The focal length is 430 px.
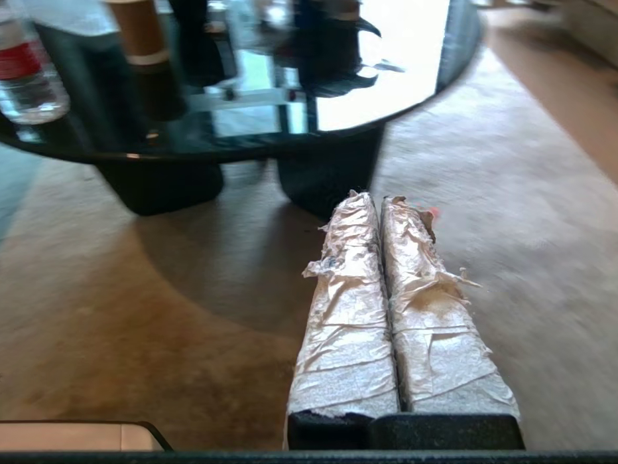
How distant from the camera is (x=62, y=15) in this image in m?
0.795

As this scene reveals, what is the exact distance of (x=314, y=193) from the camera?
97.3 centimetres

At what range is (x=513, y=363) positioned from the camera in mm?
740

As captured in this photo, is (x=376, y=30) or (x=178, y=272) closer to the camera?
(x=376, y=30)

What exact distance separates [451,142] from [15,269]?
112.2cm

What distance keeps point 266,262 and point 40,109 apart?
0.507 metres

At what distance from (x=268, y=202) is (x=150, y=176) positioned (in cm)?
27.3

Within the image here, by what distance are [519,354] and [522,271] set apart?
0.662 feet

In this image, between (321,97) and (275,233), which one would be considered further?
(275,233)

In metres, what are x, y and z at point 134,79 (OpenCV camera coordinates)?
(-0.246, -0.216, 0.630)

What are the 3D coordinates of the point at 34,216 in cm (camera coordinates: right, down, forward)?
(-66.6, -3.8, 109.3)

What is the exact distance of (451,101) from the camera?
4.418ft

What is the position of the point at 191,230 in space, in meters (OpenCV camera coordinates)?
(-0.269, -0.004, 1.025)

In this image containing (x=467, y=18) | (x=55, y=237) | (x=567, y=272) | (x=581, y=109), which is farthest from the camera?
(x=581, y=109)

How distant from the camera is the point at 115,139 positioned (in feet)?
1.723

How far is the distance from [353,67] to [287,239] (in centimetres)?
44.9

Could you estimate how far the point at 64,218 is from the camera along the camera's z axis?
1079mm

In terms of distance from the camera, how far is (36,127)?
1.801ft

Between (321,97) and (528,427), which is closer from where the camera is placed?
(321,97)

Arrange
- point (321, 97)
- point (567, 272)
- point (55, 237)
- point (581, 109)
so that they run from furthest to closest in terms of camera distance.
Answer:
point (581, 109)
point (55, 237)
point (567, 272)
point (321, 97)

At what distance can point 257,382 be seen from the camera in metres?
0.757

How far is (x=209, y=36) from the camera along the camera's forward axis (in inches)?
28.99

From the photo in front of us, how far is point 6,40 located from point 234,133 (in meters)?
0.257
